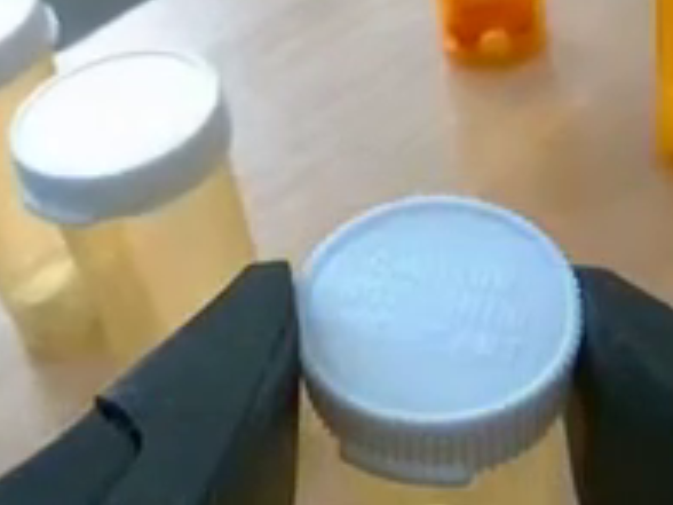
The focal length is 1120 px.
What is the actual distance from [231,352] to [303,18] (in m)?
0.181

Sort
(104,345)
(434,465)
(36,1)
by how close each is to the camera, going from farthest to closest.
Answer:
(104,345)
(36,1)
(434,465)

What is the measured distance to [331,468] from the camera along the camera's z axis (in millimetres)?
166

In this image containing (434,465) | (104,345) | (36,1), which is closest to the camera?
(434,465)

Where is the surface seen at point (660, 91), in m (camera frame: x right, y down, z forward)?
(0.057, -0.029, 0.194)

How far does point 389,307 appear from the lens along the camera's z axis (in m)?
0.103

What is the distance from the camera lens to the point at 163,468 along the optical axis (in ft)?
0.222

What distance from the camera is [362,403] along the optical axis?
0.314 feet

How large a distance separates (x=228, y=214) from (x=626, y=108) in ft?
0.352

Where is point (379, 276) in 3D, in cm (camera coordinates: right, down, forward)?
(0.4, 0.2, 10.5)

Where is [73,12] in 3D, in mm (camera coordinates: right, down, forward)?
(-541, -496, 2261)

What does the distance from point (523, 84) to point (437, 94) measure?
0.057 feet

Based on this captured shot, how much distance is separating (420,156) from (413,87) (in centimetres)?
2.2

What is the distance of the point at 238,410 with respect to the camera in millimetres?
76

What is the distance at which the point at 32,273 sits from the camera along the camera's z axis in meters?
0.179

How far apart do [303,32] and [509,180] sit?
0.237 feet

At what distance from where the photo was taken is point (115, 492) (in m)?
0.065

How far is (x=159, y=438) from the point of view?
0.234ft

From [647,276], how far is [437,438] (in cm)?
9.7

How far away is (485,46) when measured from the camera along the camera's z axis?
0.226m

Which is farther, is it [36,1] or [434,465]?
[36,1]

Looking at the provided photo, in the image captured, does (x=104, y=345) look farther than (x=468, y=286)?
Yes

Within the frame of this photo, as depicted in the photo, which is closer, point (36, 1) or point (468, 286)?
point (468, 286)
